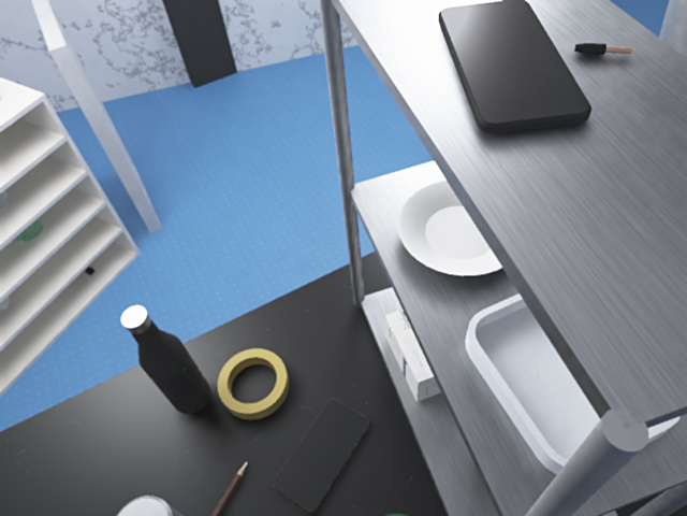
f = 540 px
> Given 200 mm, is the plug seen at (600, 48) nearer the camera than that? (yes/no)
no
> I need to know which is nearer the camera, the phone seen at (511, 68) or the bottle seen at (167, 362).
the phone
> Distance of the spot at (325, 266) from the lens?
1971 mm
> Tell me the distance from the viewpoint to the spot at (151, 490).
753 mm
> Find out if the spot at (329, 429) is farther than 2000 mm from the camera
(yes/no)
no
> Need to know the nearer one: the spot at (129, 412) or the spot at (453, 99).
the spot at (453, 99)
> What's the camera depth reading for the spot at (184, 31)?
2496 mm
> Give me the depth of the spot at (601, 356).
249 mm
